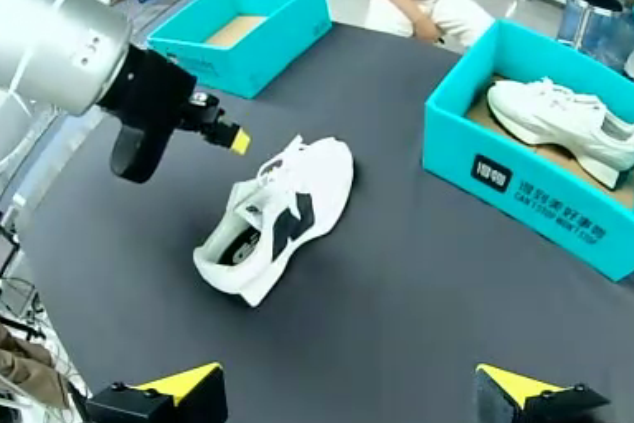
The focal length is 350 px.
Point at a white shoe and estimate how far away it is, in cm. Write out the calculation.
Position in the image: (294, 202)
Edge pixels: (244, 181), (305, 242)
Apparent span = √((305 − 244)² + (242 − 181)²) = 86 px
Real span ≈ 12.2 cm
Distance = focal length × real span ÷ apparent span = 350 × 12.2 ÷ 86 = 49.7 cm
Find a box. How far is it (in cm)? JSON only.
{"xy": [289, 4], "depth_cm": 59.0}
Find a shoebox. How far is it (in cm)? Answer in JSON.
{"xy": [616, 230], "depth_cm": 34.9}
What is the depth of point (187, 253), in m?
0.54
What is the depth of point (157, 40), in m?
0.65
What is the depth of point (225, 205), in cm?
56.6
